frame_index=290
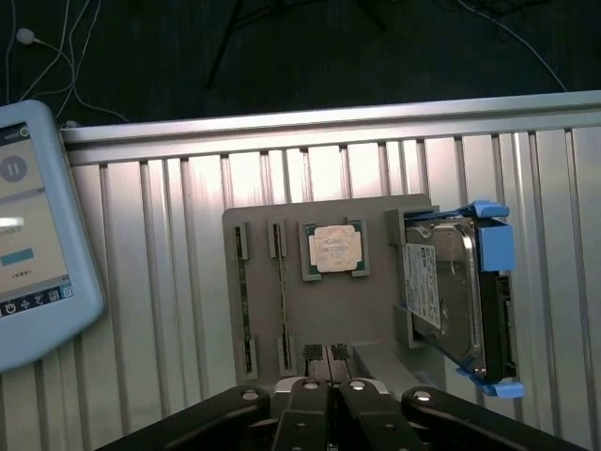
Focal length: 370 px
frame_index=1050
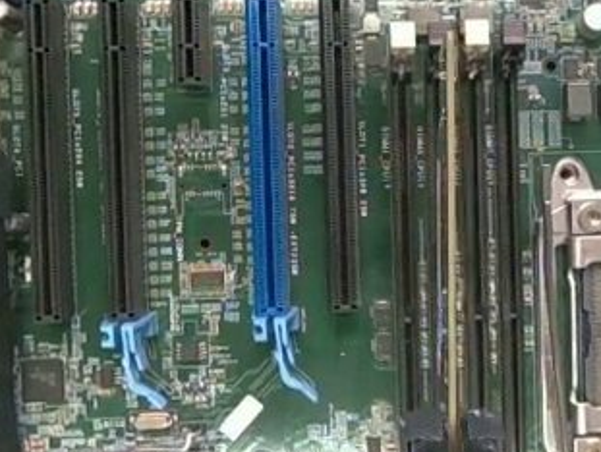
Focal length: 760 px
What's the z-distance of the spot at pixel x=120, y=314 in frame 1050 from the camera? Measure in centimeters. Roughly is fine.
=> 22
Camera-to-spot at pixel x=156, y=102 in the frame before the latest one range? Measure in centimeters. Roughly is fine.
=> 119
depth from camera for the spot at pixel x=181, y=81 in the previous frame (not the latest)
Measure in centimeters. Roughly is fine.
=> 119
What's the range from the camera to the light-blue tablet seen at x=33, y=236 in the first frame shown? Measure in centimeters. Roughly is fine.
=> 33
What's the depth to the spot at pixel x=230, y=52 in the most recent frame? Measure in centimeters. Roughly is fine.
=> 22
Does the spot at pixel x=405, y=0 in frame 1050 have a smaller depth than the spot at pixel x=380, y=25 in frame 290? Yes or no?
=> Yes
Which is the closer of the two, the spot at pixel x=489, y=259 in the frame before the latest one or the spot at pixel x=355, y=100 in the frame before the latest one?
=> spot at pixel x=489, y=259 in the frame before the latest one
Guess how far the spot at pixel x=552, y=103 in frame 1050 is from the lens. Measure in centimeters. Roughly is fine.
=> 22
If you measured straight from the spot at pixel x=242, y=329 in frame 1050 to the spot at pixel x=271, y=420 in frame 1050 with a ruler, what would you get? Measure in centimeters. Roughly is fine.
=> 3
